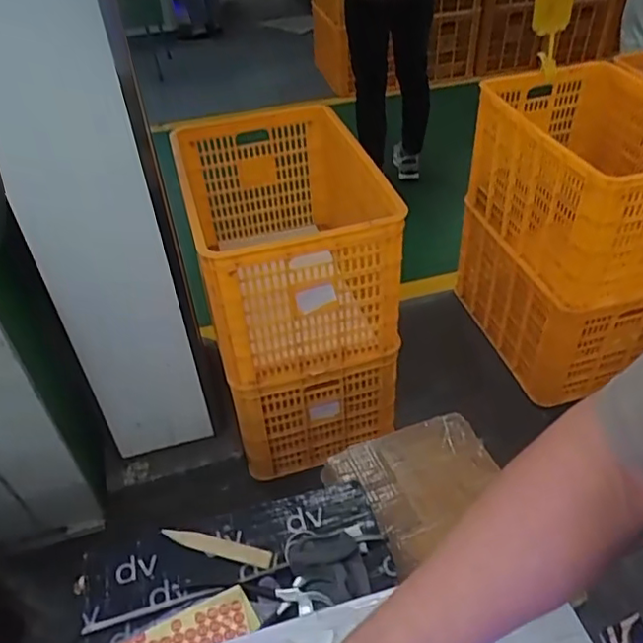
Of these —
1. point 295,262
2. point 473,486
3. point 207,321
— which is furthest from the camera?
point 207,321

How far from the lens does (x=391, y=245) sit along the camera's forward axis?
4.128ft

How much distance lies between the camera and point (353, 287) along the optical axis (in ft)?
4.379

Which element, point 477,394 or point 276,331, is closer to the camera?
point 276,331

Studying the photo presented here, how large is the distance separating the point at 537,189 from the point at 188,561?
1.252 metres

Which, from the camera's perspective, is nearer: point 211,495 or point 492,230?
point 211,495

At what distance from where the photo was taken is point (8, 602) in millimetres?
1410

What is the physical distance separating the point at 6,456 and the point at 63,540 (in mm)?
342

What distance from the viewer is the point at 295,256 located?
1232 millimetres

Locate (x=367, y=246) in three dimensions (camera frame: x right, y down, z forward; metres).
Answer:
(0.095, -0.157, 1.264)

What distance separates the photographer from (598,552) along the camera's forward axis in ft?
1.280

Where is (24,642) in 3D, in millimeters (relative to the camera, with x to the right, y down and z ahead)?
(-663, 716, 1357)

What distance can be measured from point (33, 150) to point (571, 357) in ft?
4.782

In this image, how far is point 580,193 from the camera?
4.621 ft

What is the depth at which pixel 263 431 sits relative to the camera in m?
1.573

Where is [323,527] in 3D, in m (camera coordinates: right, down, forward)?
(0.003, 0.277, 0.818)

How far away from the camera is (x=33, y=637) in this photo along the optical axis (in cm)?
138.0

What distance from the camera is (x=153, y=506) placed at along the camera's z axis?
5.428 ft

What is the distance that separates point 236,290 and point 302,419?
48.5 centimetres

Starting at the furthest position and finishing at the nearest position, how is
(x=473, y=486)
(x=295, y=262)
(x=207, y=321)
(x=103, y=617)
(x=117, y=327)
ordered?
(x=207, y=321) > (x=117, y=327) > (x=295, y=262) > (x=473, y=486) > (x=103, y=617)

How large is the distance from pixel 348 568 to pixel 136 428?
1048 millimetres

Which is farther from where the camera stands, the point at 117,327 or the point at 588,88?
the point at 588,88

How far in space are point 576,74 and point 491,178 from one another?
37.9 cm
